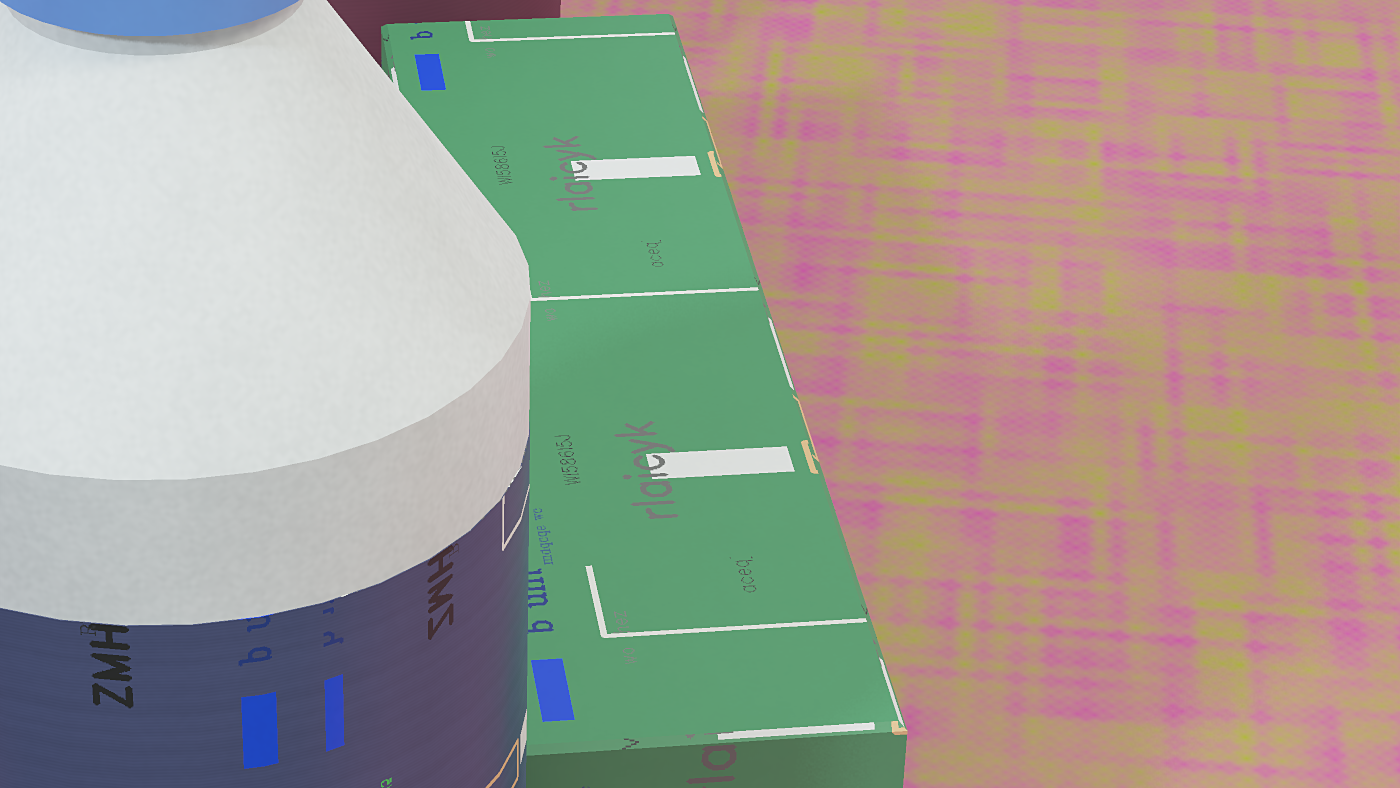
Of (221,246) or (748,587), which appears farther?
(748,587)

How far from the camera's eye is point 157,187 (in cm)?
31.1

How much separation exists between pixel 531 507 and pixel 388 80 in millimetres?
104

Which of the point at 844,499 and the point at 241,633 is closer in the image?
the point at 241,633

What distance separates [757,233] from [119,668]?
252mm

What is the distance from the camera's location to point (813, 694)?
39.9 centimetres

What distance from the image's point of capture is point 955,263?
0.554m

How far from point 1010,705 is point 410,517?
154mm

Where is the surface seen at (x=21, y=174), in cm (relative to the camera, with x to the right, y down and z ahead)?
(-5.7, -1.8, 31.2)

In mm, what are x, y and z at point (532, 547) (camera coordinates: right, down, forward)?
(-19, 17, 421)

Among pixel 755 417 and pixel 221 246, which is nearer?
pixel 221 246

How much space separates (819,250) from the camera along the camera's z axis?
21.91 inches

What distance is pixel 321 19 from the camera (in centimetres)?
32.2

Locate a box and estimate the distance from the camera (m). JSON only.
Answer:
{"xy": [655, 429], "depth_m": 0.443}

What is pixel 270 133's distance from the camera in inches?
12.36

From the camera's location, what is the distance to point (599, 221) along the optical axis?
485mm

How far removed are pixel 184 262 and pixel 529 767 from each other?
3.83 inches

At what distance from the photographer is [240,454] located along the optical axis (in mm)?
311
